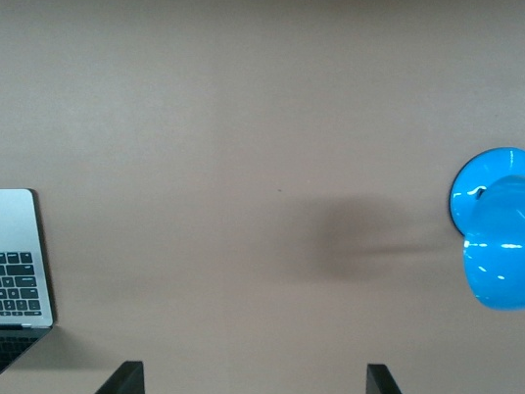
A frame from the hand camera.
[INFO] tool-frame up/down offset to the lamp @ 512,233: 44 millimeters up
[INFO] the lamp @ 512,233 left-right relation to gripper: right
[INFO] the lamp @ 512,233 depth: 299 millimeters
